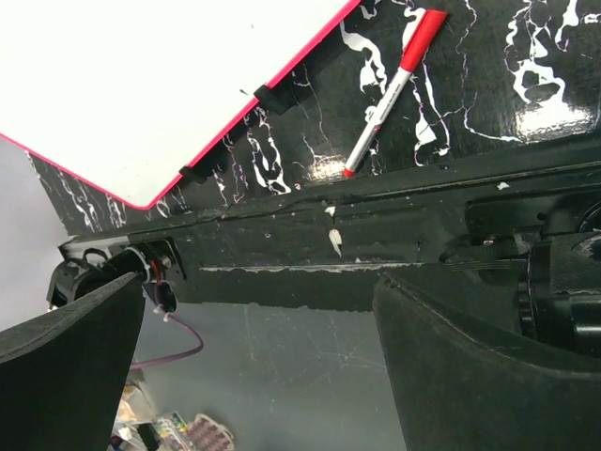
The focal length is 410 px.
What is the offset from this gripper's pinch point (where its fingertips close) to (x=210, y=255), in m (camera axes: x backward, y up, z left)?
(-0.393, -0.021, 0.100)

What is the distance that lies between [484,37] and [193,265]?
0.44m

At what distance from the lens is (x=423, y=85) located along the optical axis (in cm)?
30.3

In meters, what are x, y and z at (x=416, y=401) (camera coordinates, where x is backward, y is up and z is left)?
(-0.110, -0.046, -0.030)

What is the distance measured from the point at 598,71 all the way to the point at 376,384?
354mm

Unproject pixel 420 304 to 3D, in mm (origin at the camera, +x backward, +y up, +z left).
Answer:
(-111, -21, -32)

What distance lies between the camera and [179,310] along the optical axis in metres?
0.66

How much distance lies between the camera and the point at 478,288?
34.7 centimetres

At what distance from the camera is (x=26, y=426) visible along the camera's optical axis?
71 mm

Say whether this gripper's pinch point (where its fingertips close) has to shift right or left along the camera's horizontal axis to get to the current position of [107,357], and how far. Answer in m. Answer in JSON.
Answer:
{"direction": "left", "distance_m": 0.032}

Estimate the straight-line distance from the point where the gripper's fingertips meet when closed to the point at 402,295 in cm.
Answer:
5.7

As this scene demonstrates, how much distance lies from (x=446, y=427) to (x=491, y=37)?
25.6 centimetres

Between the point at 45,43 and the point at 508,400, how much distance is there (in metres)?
0.42

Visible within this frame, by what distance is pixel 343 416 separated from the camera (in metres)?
0.52

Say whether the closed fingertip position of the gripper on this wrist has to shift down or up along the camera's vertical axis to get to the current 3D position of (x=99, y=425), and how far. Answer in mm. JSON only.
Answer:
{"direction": "down", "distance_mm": 35}

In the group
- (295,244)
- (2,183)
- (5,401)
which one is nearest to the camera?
(5,401)

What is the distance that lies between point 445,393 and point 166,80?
1.126 feet

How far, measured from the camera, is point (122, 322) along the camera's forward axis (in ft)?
0.40

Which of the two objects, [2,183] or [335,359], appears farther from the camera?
[2,183]

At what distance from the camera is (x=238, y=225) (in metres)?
0.49

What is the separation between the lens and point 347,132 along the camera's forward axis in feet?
1.15

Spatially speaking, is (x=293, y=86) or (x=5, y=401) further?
(x=293, y=86)

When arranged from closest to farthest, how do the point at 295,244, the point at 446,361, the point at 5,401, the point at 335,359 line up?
1. the point at 5,401
2. the point at 446,361
3. the point at 295,244
4. the point at 335,359

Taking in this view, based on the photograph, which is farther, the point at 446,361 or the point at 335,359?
the point at 335,359

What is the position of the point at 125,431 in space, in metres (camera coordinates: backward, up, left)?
(-1.003, -0.534, 0.453)

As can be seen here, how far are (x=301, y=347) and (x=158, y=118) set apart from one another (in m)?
0.32

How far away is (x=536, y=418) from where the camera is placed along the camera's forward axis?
0.210 ft
